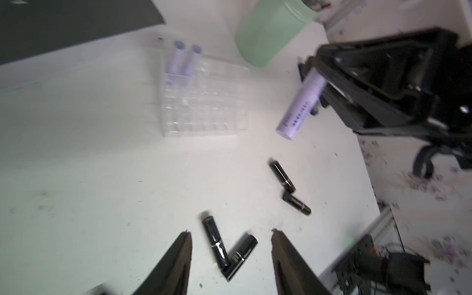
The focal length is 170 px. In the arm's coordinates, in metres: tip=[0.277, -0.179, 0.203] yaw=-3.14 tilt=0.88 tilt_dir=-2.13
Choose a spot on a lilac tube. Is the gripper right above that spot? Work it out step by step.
Lilac tube: at (307, 97)
Where the gripper would land: (165, 208)
Gap right in the image ~ 0.065 m
Gap up in the image ~ 0.096 m
Image right, in the arm's axes = (cos(yaw), sin(yaw)) = (cos(-3.14), sin(-3.14)) = (-1.000, -0.002)
Image up, in the arm's axes = (-sin(yaw), cos(yaw)) = (0.002, -1.000)
Move = gap right * image right + gap up * image up = 0.065 * (-1.000, -0.002) + 0.096 * (0.002, -1.000) = (-0.065, -0.096) m
New position = tip + move = (0.277, -0.179) + (-0.065, -0.096) = (0.212, -0.275) m
Length of the move = sqrt((-0.065)**2 + (-0.096)**2) = 0.116 m
Lined up (within 0.02 m)? 0.116 >= 0.02, so no
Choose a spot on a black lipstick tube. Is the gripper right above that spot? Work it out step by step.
Black lipstick tube: at (217, 245)
Where the gripper would land: (165, 208)
Gap right in the image ~ 0.080 m
Gap up in the image ~ -0.055 m
Image right, in the arm's axes = (cos(yaw), sin(yaw)) = (cos(-3.14), sin(-3.14)) = (-1.000, -0.002)
Image up, in the arm's axes = (-sin(yaw), cos(yaw)) = (0.002, -1.000)
Move = gap right * image right + gap up * image up = 0.080 * (-1.000, -0.002) + (-0.055) * (0.002, -1.000) = (-0.080, 0.055) m
New position = tip + move = (0.277, -0.179) + (-0.080, 0.055) = (0.197, -0.124) m
Length of the move = sqrt((-0.080)**2 + 0.055**2) = 0.097 m
Lined up (within 0.02 m)? 0.097 >= 0.02, so no
